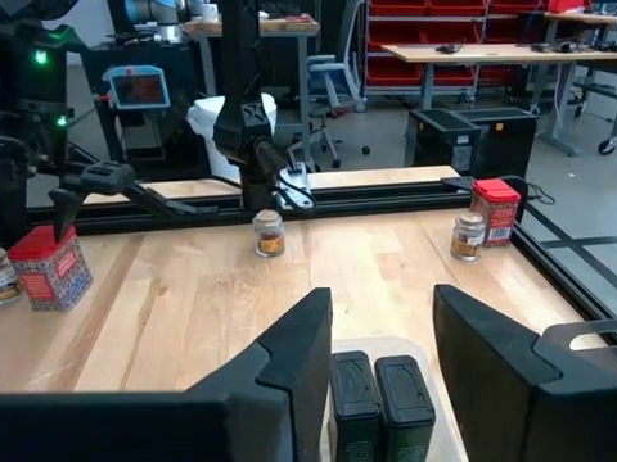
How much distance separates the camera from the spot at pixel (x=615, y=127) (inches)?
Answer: 129.5 in
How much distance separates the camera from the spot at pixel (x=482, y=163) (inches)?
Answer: 95.0 in
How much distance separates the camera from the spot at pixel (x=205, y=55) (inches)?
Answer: 101.1 in
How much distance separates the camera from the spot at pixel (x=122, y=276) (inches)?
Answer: 21.9 in
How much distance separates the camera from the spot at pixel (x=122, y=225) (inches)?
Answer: 25.6 in
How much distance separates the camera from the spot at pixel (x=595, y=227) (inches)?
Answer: 90.1 in
